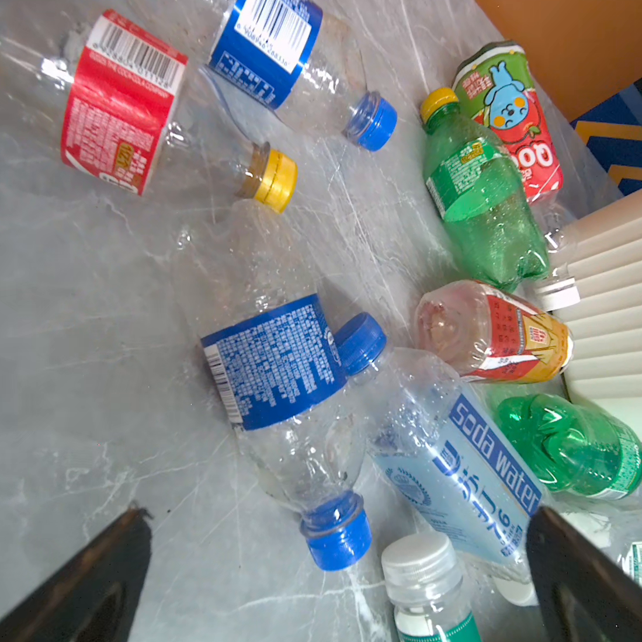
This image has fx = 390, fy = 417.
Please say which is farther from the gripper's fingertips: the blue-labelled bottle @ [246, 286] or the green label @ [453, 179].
green label

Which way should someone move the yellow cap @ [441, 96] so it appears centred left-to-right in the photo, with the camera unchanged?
left

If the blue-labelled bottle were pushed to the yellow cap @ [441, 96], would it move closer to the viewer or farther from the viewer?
farther

